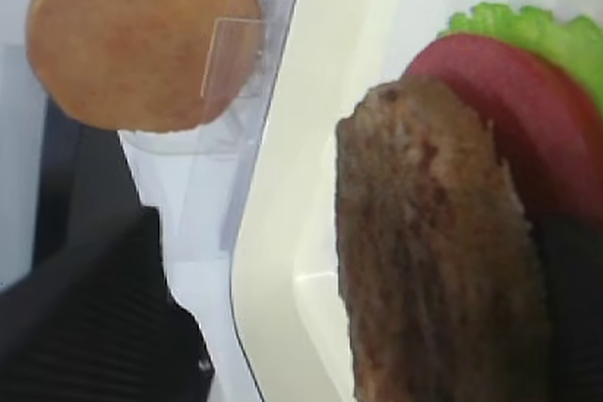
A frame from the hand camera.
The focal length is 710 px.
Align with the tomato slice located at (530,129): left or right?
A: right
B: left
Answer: A
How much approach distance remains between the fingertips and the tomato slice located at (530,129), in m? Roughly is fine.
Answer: 0.02 m
